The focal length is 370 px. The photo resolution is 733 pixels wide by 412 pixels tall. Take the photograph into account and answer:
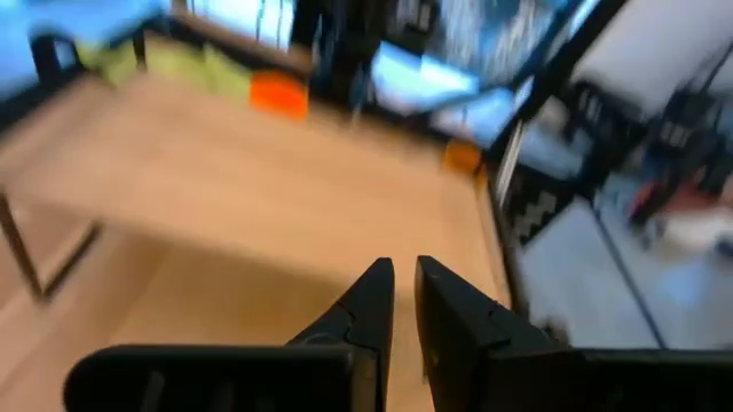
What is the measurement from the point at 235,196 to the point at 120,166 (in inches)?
3.53

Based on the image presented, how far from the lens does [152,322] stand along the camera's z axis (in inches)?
14.28

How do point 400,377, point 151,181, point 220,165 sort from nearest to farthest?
point 151,181, point 220,165, point 400,377

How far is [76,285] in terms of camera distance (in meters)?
0.358

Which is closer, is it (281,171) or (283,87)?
(281,171)

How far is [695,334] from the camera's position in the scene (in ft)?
7.021

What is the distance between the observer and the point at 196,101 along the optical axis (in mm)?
381

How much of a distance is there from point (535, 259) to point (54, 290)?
7.055 feet

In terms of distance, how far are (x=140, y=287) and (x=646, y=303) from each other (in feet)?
8.648

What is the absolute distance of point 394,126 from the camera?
2.576 feet

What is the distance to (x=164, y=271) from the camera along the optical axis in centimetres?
40.1

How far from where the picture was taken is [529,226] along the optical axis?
0.918m

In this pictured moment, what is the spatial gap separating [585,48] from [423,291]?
0.710m

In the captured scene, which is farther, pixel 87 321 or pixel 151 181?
pixel 87 321

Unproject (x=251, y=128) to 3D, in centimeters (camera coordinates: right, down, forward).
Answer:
(-12.3, -8.5, 38.5)

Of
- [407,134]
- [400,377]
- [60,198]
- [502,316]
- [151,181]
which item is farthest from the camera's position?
[407,134]

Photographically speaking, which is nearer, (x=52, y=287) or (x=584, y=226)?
(x=52, y=287)

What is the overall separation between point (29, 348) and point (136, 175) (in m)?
0.180

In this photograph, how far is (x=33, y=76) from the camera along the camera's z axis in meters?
0.490

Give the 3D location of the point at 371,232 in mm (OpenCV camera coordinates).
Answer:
(2, 21, 346)

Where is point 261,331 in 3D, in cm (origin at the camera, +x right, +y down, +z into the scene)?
(-11.6, 13.0, 39.7)

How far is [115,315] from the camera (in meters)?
0.354

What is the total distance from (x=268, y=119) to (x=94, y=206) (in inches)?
7.65
